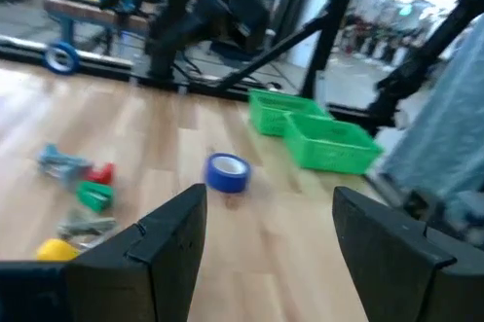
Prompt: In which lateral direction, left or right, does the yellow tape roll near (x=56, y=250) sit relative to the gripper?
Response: left

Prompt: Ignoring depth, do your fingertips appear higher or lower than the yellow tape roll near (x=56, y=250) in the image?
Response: higher

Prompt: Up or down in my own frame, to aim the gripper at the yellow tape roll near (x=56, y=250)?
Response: down

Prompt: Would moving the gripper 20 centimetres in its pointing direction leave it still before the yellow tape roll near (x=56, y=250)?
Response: no

